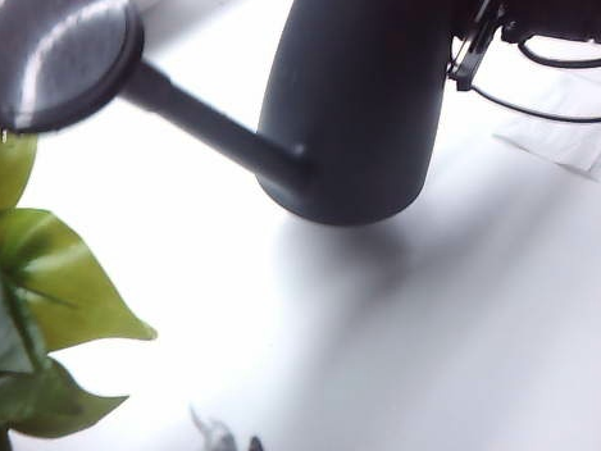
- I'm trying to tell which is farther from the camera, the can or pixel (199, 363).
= pixel (199, 363)
